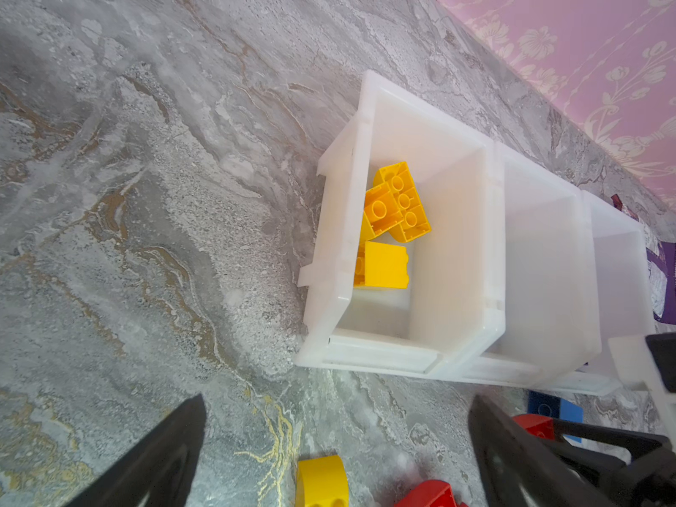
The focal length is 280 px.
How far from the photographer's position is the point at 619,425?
0.38 meters

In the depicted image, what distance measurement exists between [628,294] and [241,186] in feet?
1.33

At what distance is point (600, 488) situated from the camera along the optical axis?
17.1cm

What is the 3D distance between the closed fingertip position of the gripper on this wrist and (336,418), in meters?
0.14

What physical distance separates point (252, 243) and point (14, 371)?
141 mm

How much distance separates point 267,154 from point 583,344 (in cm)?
30.1

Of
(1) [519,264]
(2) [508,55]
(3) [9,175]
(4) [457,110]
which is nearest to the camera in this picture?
(3) [9,175]

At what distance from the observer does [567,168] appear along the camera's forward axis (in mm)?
427

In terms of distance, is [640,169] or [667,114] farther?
[640,169]

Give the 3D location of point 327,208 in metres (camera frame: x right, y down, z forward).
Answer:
(-0.008, -0.032, 0.218)

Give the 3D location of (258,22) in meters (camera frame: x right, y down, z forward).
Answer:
(-0.069, -0.188, 0.244)

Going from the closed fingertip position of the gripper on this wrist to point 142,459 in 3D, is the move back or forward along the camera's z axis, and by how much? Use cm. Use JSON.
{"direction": "back", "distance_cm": 2.7}

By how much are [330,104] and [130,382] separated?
251 mm

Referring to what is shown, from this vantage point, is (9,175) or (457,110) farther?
(457,110)

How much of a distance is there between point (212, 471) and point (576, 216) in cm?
35.1

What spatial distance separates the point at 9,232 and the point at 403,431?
297 mm

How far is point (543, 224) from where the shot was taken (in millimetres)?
287

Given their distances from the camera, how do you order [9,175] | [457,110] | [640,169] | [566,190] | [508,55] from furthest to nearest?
1. [640,169]
2. [508,55]
3. [457,110]
4. [566,190]
5. [9,175]

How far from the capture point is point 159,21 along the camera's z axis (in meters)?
0.21

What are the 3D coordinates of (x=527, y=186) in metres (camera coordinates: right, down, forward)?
(0.176, -0.058, 0.263)

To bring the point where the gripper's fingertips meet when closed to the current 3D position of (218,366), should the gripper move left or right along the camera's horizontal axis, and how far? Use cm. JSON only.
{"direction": "left", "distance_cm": 8.0}

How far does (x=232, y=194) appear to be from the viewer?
213mm

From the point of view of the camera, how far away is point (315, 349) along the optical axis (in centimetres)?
17.8

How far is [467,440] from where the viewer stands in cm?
27.1

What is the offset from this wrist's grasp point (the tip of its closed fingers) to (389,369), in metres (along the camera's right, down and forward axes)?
(0.039, 0.030, 0.115)

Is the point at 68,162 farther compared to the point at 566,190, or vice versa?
the point at 566,190

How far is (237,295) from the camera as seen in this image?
20.4cm
